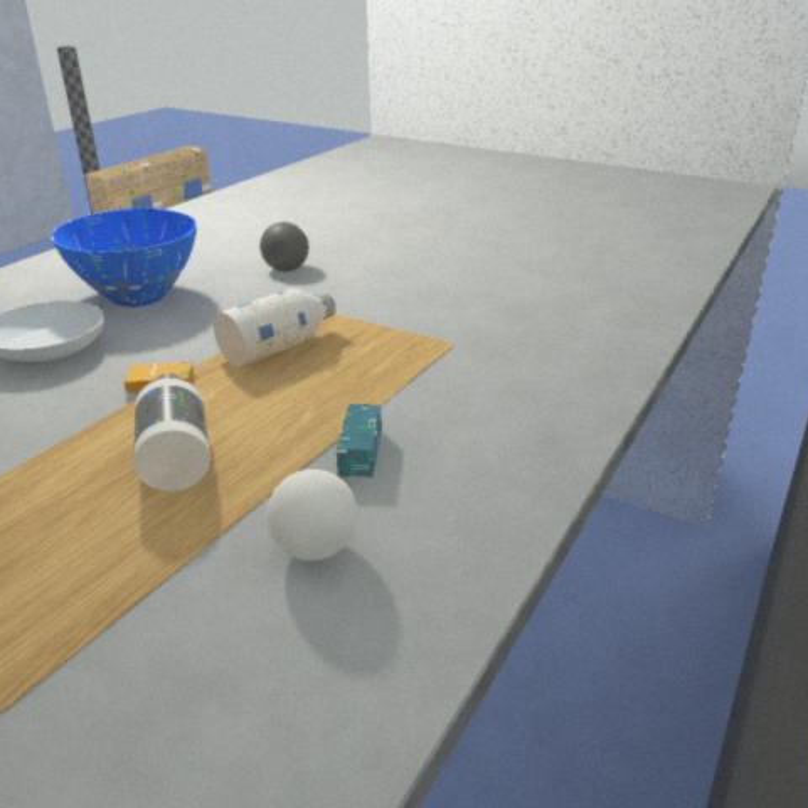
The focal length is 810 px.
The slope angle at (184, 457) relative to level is 90°.
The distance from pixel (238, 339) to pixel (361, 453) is 241 millimeters.
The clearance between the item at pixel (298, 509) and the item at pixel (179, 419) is 92 millimeters.
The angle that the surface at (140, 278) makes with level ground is 60°.
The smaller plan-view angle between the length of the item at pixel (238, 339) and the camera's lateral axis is 44°.
